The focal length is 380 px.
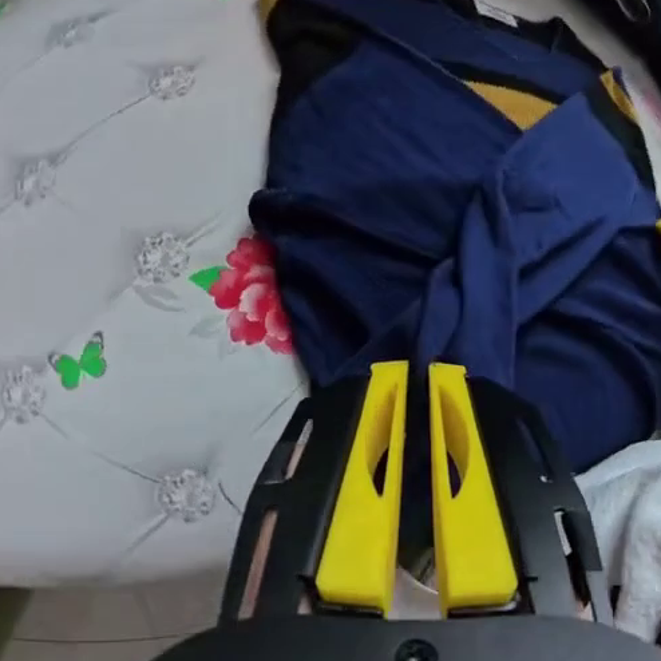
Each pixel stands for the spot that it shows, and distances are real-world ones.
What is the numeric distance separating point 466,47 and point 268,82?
0.697 ft

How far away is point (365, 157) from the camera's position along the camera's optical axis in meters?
0.263

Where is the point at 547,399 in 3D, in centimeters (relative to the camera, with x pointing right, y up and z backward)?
(18.8, -5.9, -28.7)

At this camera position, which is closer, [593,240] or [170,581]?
[170,581]

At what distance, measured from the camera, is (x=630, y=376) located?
0.313 meters

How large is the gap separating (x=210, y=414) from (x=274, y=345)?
0.058m

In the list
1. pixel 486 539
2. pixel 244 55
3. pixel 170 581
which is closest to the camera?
pixel 486 539

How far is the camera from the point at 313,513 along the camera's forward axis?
0.239 ft

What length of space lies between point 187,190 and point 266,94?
9.9 centimetres

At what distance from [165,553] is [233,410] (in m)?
0.103

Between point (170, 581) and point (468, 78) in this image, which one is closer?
point (170, 581)

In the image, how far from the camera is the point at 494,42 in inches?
12.98

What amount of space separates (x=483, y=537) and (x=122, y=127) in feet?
1.027

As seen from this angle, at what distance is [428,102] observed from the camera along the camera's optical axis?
287mm

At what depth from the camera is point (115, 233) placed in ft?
0.751

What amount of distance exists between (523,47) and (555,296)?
0.324m

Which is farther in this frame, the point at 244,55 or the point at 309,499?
the point at 244,55

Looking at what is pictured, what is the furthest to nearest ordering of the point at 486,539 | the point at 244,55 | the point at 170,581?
the point at 244,55, the point at 170,581, the point at 486,539

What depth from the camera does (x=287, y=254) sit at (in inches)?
9.51

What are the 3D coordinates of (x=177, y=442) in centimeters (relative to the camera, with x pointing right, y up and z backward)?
(-9.5, -6.4, -21.8)

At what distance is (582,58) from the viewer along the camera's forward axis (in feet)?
1.228

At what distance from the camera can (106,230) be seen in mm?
228

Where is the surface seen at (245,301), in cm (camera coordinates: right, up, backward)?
(-5.5, 1.9, -24.4)
